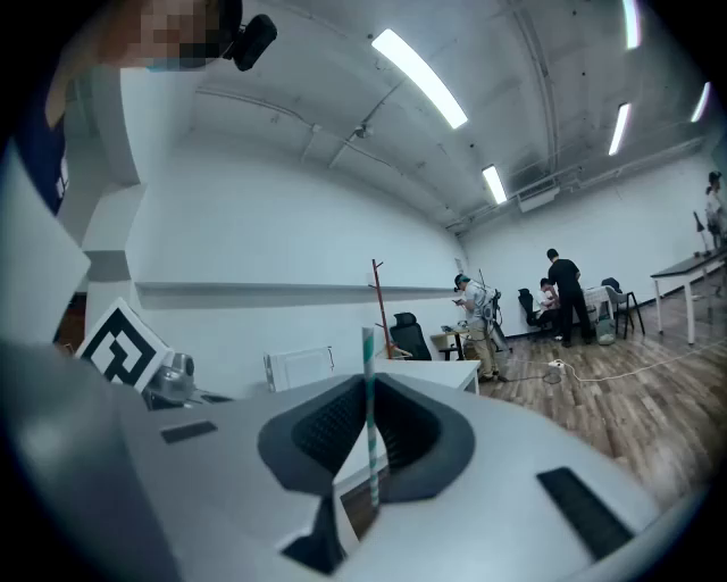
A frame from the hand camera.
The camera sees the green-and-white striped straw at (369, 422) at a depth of 0.1 meters.
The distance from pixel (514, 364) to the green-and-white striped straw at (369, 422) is 3.2 meters.
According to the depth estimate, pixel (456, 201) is 3.3 meters from the camera.
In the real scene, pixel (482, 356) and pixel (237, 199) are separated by 3.2 meters, point to point.
